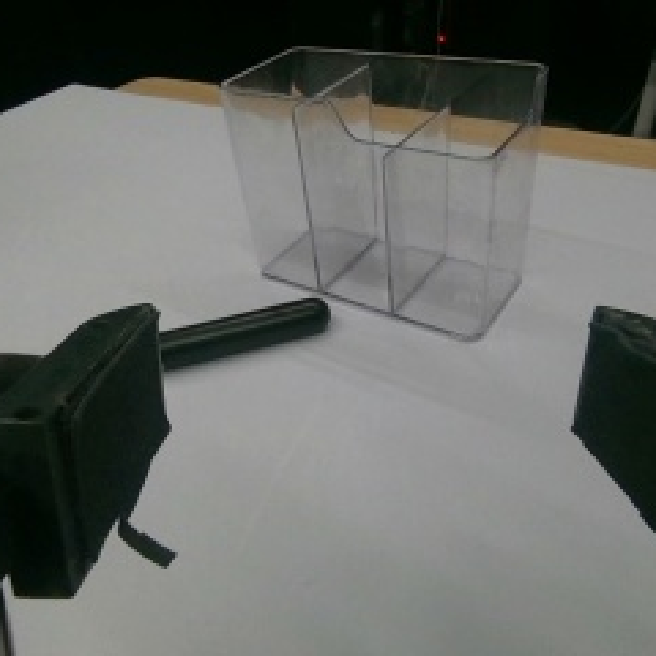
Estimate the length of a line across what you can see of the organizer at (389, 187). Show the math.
Physical size ≈ 11.7 cm
Edges: (367, 308), (386, 52)
Apparent size = √((386 − 367)² + (308 − 52)²) = 257 px
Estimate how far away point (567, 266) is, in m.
0.301
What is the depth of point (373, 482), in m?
0.216
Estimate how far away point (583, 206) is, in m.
0.344
